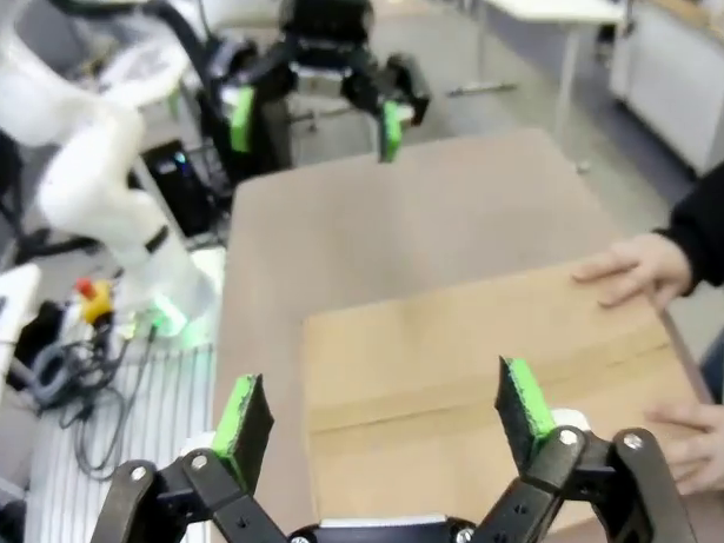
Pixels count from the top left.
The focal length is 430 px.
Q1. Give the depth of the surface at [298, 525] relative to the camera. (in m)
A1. around 0.383 m

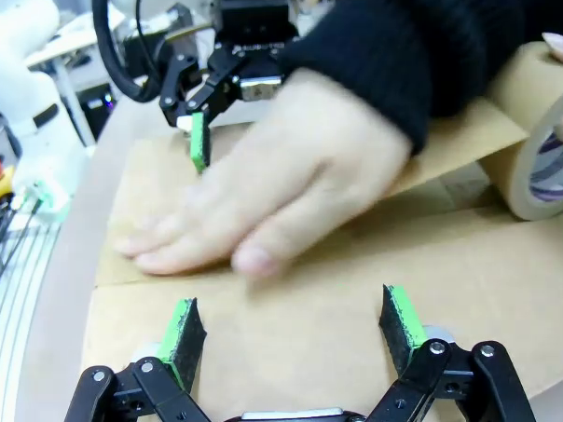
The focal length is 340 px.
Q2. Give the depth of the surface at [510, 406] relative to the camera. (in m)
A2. around 0.064 m

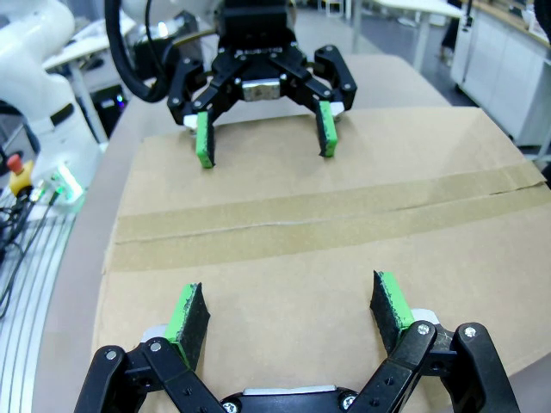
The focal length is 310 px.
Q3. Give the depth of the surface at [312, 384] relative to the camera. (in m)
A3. around 0.127 m

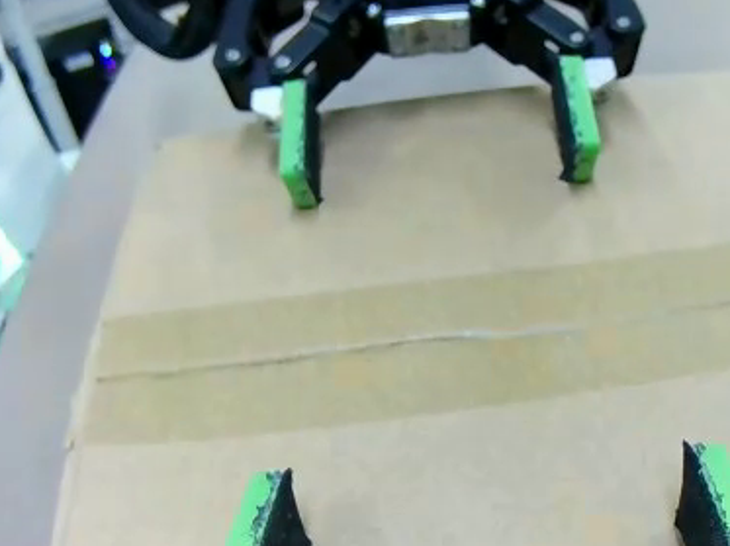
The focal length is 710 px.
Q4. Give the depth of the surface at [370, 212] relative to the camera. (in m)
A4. around 0.233 m

